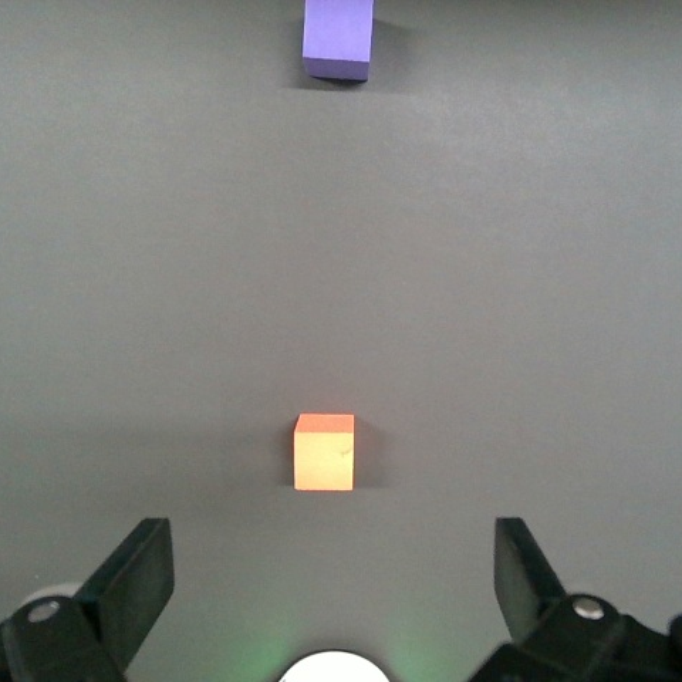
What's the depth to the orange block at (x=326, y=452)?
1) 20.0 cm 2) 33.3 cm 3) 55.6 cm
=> 3)
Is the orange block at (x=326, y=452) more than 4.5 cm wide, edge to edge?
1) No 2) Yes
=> 2)
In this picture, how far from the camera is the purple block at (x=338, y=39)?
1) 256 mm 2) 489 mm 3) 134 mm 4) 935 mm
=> 2)
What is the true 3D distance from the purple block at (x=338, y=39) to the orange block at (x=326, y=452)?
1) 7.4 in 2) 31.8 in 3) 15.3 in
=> 3)
